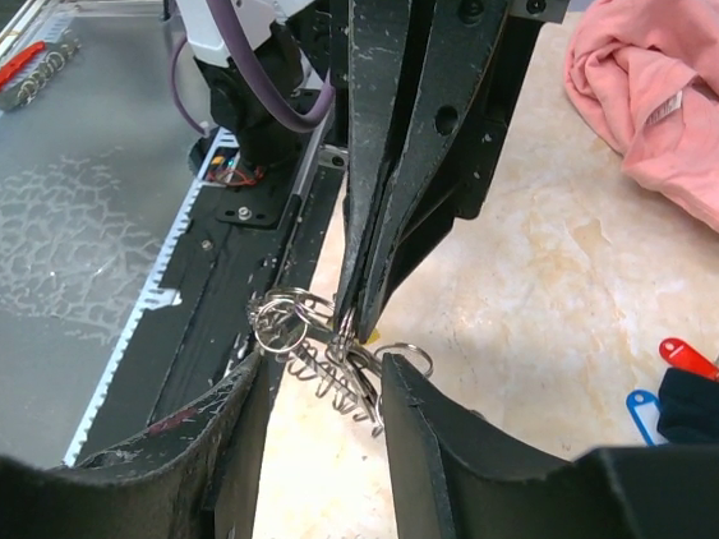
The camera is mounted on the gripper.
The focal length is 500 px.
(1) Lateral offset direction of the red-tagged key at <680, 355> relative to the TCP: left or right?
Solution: It's right for the red-tagged key at <680, 355>.
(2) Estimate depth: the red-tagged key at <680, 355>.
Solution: Roughly 0.382 m.
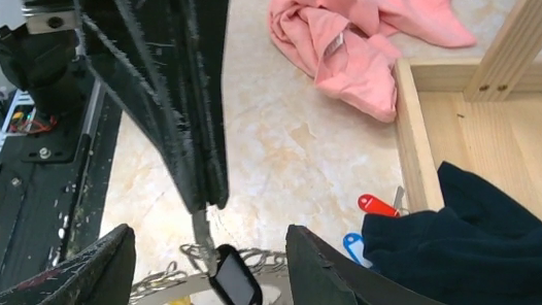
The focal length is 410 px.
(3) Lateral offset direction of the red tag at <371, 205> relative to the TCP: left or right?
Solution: It's right for the red tag at <371, 205>.
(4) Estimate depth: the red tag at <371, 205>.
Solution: Roughly 0.453 m.
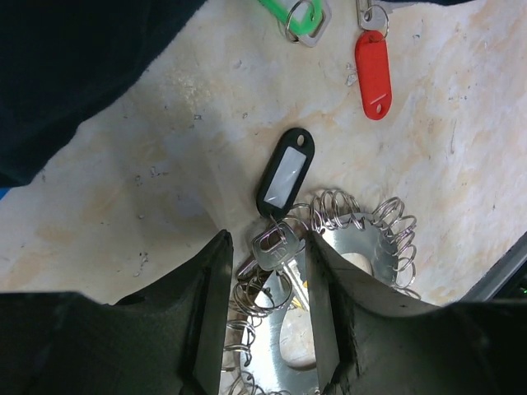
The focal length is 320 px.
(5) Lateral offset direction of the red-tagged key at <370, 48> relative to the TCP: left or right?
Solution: It's right for the red-tagged key.
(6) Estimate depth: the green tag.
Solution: Roughly 0.142 m.
